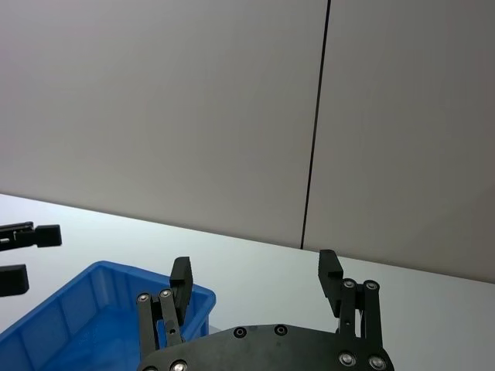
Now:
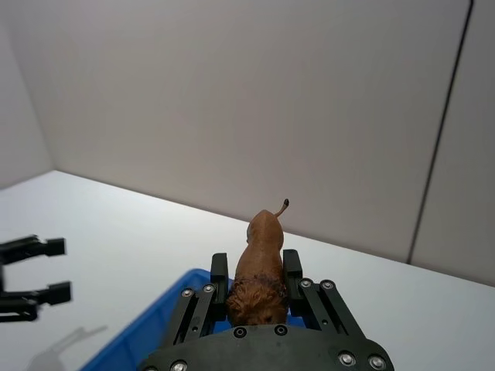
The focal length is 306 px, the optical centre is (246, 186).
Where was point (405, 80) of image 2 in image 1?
[286, 92]
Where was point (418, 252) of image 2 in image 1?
[307, 238]
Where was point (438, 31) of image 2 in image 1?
[306, 54]
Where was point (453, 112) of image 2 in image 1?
[322, 118]
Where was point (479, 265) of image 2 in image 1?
[352, 244]
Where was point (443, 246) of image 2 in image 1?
[326, 231]
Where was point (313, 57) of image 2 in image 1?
[212, 69]
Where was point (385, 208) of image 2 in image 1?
[279, 201]
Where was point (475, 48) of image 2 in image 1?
[331, 69]
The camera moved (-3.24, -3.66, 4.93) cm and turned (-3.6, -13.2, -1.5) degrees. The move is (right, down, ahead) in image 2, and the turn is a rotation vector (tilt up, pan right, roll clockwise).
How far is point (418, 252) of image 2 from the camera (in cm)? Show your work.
In image 1: (307, 238)
Lens distortion: small
With the camera's turn undone = (307, 238) rotated by (3.6, 13.2, 1.5) degrees = (383, 224)
Shift in x = 383 − 418 = -35 px
Pixels from centre = 383 − 246 = 137 px
Depth = (focal length × move right − pixels from centre × move ahead) ÷ shift = (306 × (-3.24) − 137 × 4.93) ÷ (-35) = (-991.44 − 675.41) ÷ (-35) = -1666.85 ÷ (-35) = 47.6 cm
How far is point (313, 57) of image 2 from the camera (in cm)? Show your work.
In image 1: (212, 69)
Lens distortion: small
With the camera's turn undone = (212, 69) rotated by (3.6, 13.2, 1.5) degrees = (286, 46)
Shift in x = 286 − 313 = -27 px
Pixels from centre = 286 − 246 = 40 px
Depth = (focal length × move right − pixels from centre × move ahead) ÷ shift = (306 × (-3.24) − 40 × 4.93) ÷ (-27) = (-991.44 − 197.2) ÷ (-27) = -1188.64 ÷ (-27) = 44.0 cm
